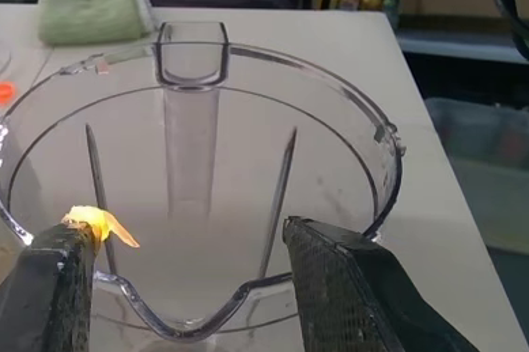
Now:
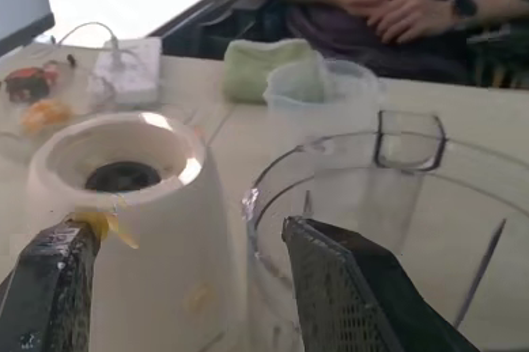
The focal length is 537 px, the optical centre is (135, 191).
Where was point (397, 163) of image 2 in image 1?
[185, 79]
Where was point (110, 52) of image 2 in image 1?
out of view
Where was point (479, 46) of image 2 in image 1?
out of view
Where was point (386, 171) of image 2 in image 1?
[175, 90]
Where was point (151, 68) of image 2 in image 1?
out of view
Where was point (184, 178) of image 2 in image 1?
out of view
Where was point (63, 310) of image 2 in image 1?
on the gripper
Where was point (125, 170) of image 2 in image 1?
out of view
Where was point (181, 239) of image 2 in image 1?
out of view
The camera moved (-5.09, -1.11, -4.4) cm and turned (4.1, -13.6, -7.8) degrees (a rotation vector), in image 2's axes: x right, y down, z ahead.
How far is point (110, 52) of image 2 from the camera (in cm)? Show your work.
Match in image 1: out of view, so can't triangulate
Depth ~ 76.2 cm
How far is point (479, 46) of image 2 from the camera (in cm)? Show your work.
Match in image 1: out of view, so can't triangulate
Depth ~ 95.2 cm
